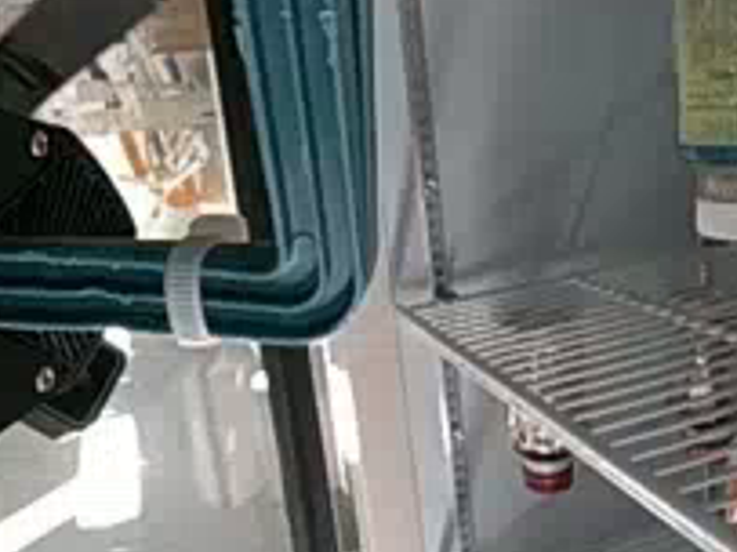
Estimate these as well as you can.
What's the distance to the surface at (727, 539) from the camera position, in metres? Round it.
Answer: Roughly 0.29 metres
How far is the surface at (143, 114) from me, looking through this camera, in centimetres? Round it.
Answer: Roughly 69 centimetres
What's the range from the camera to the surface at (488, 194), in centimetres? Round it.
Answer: Roughly 66 centimetres
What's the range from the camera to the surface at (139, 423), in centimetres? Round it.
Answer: Roughly 74 centimetres
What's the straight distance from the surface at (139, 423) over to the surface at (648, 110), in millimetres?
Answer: Roughly 547 millimetres
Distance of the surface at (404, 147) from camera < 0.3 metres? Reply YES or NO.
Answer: NO
